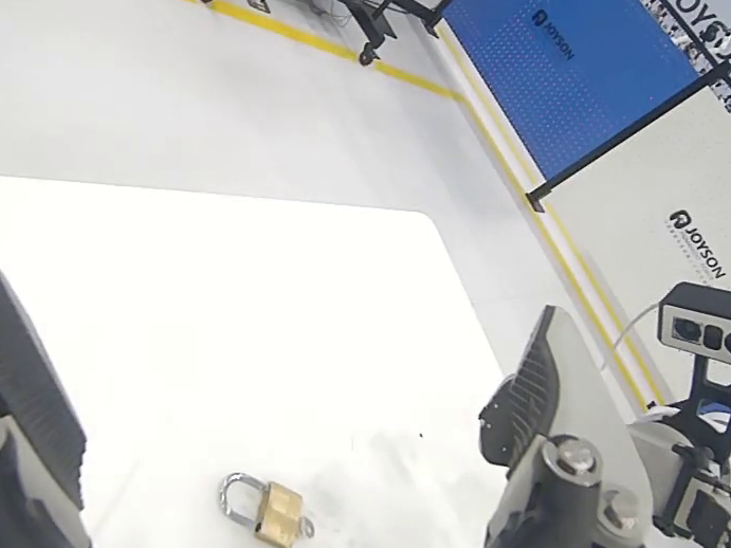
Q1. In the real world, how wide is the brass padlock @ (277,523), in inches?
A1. 1.7 in

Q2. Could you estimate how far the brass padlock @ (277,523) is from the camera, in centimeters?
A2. 41.0 cm

